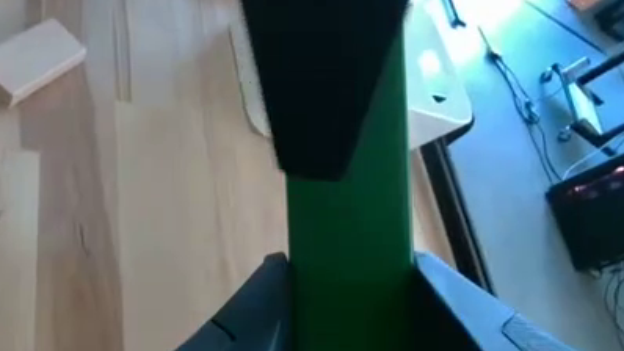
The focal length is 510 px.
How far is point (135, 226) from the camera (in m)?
0.308
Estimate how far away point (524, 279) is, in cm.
225.3
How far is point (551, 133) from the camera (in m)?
3.149
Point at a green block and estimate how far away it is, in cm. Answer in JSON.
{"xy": [348, 213], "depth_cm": 9.9}
